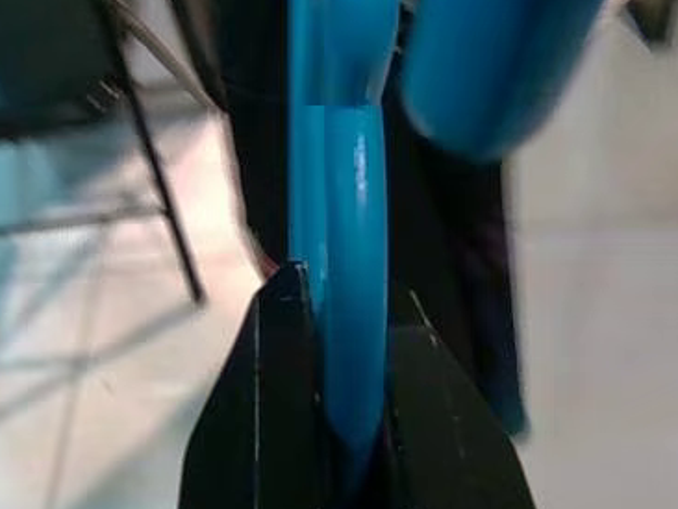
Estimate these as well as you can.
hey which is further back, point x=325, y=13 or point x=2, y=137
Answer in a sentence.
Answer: Point x=2, y=137 is the farther one.
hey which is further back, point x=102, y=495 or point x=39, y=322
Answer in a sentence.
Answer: Point x=39, y=322 is the farther one.
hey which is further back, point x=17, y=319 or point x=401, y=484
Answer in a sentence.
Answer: Point x=17, y=319 is the farther one.
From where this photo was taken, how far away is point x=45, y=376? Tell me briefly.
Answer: Somewhere near 104.2 cm.
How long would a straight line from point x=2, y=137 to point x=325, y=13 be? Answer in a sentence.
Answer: That's roughly 87.9 cm.
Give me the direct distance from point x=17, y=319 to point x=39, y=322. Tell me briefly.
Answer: Looks like 3.9 cm.
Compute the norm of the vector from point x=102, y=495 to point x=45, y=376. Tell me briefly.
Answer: About 20.0 cm.
